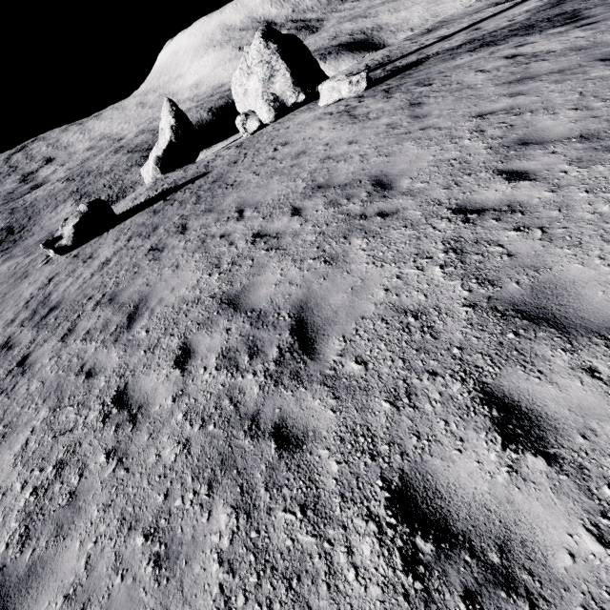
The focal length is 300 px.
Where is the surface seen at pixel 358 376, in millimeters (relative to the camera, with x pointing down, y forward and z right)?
(764, 3238, 572)

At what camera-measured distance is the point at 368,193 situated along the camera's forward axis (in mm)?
6332

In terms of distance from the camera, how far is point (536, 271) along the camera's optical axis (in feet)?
11.0

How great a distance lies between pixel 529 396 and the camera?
2.51 meters

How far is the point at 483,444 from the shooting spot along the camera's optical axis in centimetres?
238

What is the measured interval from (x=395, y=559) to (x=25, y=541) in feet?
12.7

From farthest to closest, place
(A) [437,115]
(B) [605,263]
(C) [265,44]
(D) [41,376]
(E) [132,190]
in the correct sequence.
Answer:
(E) [132,190], (C) [265,44], (A) [437,115], (D) [41,376], (B) [605,263]

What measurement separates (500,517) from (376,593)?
3.20 ft

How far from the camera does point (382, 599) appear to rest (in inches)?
78.2

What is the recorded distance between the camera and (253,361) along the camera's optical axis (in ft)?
13.1

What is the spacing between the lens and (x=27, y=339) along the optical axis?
7418mm

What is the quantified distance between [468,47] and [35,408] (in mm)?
21032

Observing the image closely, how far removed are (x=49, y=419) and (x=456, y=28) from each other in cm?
4862

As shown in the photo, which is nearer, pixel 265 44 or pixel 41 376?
pixel 41 376

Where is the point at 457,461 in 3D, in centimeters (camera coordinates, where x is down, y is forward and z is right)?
(122, 237, 118)

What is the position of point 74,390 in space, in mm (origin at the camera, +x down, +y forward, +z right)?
(1414, 5055, -3815)

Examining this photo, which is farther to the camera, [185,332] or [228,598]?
[185,332]

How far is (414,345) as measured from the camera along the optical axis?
3260 mm

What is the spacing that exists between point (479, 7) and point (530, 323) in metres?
66.5

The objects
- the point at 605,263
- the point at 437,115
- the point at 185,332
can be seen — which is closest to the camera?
the point at 605,263

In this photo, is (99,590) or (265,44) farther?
(265,44)

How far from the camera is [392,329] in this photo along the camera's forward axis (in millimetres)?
3523

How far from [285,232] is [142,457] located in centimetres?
462
